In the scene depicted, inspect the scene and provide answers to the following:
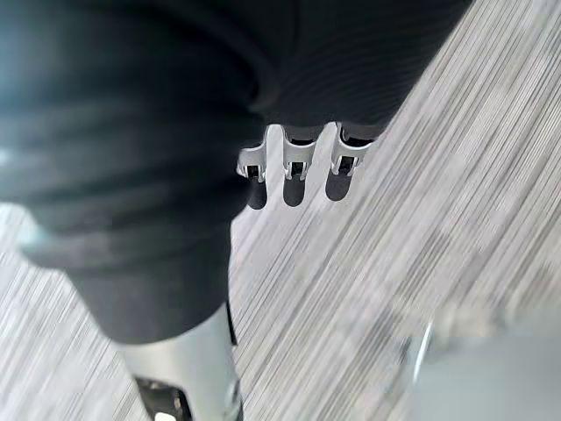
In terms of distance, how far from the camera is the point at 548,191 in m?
0.457

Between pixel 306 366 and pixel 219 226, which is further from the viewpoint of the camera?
pixel 306 366

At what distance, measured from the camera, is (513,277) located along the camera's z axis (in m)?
0.453

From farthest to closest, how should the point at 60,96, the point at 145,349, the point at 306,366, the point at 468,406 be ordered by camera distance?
the point at 306,366 > the point at 468,406 > the point at 145,349 > the point at 60,96

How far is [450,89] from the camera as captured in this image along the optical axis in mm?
548

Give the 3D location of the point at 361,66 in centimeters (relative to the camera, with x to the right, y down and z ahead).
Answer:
(2.3, -4.0, 6.9)

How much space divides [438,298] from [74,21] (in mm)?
584

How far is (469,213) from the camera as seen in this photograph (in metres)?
0.495

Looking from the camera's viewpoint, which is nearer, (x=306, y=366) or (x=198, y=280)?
(x=198, y=280)

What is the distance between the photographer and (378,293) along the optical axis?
527 millimetres

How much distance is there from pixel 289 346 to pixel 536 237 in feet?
1.633

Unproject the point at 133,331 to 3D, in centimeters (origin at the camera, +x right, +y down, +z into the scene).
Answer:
(-3.1, 2.4, 5.9)

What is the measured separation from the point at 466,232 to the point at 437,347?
0.214 meters

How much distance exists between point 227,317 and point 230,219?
0.097 ft

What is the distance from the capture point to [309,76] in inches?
2.69

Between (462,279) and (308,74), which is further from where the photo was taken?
(462,279)

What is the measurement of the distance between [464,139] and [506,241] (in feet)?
0.683

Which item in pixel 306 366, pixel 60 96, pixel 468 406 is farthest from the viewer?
pixel 306 366

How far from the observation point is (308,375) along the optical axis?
55.0cm

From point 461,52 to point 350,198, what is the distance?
0.383 metres

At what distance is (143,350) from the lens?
0.198ft

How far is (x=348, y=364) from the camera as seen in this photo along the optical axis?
0.526 m

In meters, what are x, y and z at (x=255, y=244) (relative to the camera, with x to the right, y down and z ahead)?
(-0.047, 0.054, 0.653)
